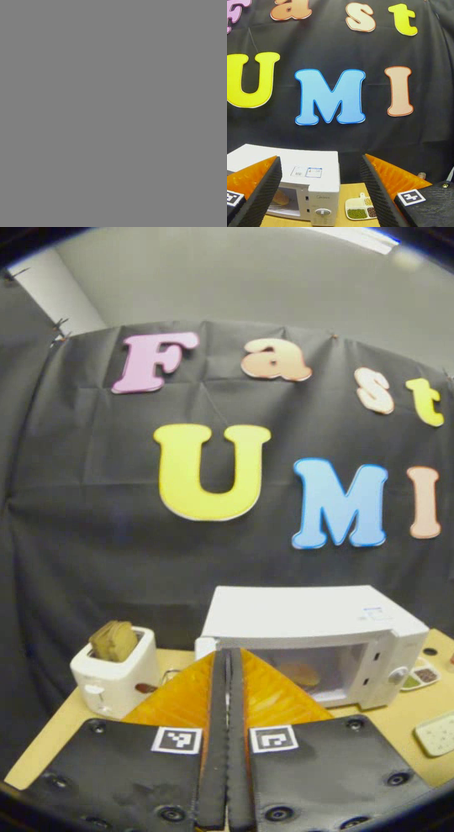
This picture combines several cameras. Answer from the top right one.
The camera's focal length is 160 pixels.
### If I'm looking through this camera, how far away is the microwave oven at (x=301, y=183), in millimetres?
373 millimetres

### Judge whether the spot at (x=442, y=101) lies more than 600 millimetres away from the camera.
Yes

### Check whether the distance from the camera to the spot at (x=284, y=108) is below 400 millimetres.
No

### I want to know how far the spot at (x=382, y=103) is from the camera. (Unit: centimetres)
78.1 centimetres

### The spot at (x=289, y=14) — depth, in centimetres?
62.4 centimetres

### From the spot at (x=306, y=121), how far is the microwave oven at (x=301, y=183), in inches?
15.7 inches

